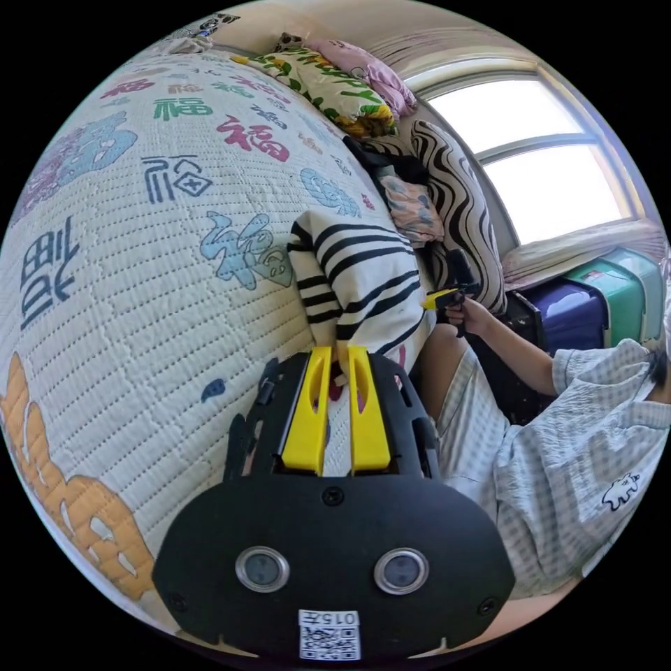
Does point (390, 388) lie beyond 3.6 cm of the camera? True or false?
True.
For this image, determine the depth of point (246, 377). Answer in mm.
120 mm.
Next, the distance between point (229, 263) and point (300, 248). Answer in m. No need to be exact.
0.06 m.
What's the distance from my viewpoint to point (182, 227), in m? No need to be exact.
0.10 m.
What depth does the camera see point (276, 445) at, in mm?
64 mm.
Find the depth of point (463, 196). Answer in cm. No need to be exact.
48 cm.
